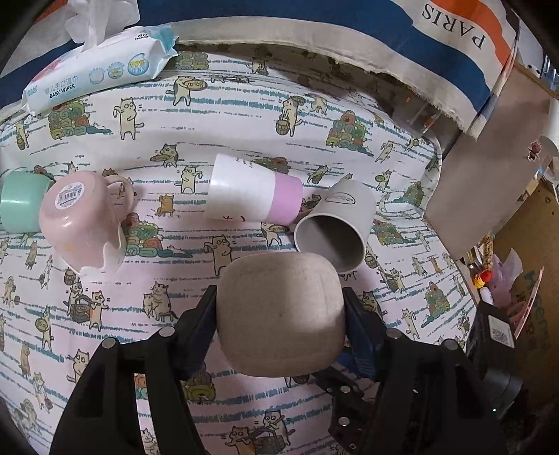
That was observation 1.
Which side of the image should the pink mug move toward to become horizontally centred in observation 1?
right

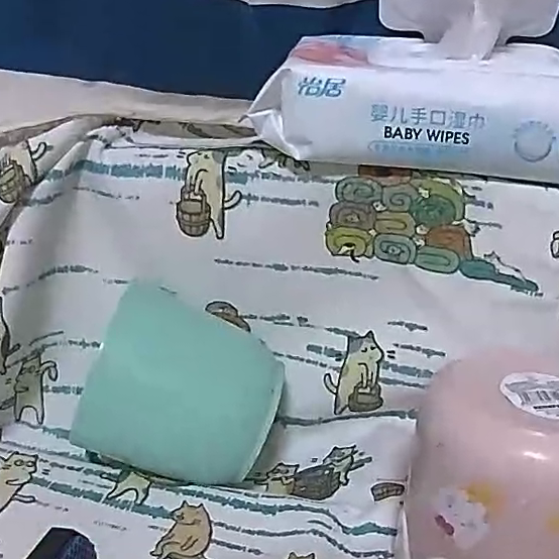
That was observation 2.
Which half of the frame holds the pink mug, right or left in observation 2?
right

